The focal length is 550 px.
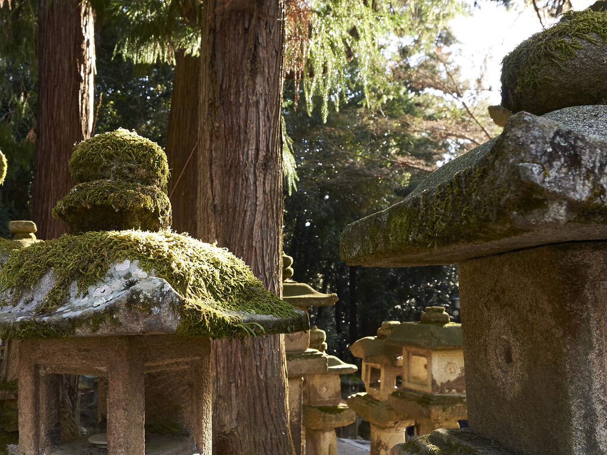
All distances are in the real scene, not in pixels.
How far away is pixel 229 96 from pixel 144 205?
1751 mm

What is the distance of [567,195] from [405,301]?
1576 cm

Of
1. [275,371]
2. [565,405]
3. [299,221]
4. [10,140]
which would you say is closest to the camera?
[565,405]

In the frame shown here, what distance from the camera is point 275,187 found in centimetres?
345

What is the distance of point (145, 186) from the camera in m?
1.94

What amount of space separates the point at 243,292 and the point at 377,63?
3.81 metres

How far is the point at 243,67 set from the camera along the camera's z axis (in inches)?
136

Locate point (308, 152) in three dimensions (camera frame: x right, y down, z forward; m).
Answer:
(0.00, -1.76, 13.68)

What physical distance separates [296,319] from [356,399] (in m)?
6.07

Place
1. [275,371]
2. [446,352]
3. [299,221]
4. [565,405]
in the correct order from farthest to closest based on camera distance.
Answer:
[299,221], [446,352], [275,371], [565,405]

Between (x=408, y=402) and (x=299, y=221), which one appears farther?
(x=299, y=221)

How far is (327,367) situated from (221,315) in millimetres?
5876

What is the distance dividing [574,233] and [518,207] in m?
0.31

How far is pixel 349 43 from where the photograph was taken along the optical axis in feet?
16.9

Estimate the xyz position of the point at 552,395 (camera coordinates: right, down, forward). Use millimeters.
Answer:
(642, 452, 1584)

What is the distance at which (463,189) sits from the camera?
138cm

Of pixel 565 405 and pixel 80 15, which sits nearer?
pixel 565 405

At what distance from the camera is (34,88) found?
895 centimetres

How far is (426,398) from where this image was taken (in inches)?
252

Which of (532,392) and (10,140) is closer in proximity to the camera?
(532,392)

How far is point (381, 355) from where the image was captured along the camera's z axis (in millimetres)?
7430

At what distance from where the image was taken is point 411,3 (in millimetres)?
5566

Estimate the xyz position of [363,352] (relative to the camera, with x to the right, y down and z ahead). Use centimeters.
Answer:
(78, 175, 785)
